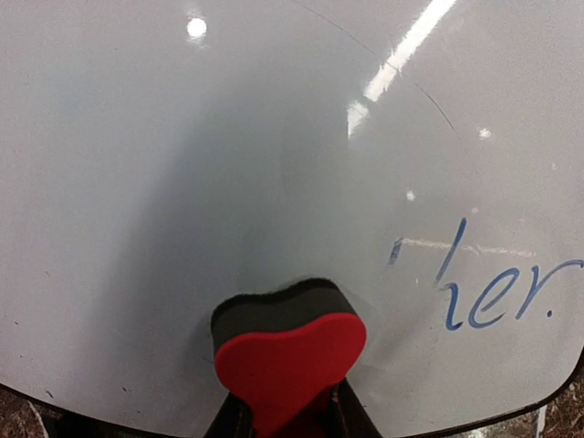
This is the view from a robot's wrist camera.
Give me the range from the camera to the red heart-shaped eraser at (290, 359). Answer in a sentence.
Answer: The distance between the camera and the red heart-shaped eraser at (290, 359) comes out to 7.0 centimeters.
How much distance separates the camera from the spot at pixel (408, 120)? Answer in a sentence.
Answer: The spot at pixel (408, 120) lies at roughly 7.7 centimeters from the camera.
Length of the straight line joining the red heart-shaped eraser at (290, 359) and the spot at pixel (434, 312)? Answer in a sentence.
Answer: The straight-line distance between the red heart-shaped eraser at (290, 359) and the spot at pixel (434, 312) is 5.3 centimeters.
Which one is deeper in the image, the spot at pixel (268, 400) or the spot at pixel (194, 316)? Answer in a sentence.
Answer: Ranking the spot at pixel (194, 316) and the spot at pixel (268, 400) by depth, the farther comes out as the spot at pixel (194, 316).
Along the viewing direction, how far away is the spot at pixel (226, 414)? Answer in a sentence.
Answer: From the lens, the spot at pixel (226, 414) is about 7.6 centimeters away.
